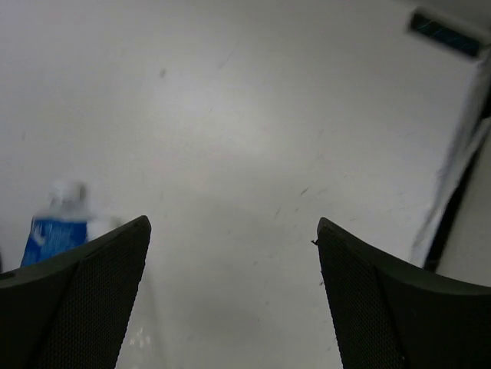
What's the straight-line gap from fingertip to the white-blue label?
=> 264 mm
